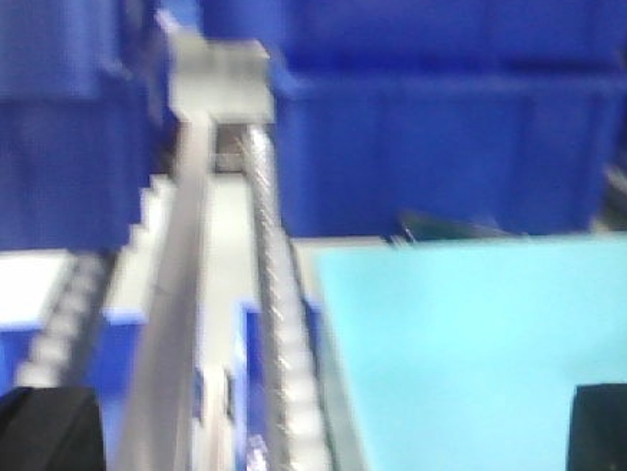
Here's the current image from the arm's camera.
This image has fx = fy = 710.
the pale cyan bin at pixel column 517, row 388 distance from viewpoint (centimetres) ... 45
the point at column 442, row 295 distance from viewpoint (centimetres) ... 45
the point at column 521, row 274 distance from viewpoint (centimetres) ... 45
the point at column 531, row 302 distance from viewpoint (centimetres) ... 46
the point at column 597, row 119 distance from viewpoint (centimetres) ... 67
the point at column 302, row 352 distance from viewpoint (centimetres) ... 48
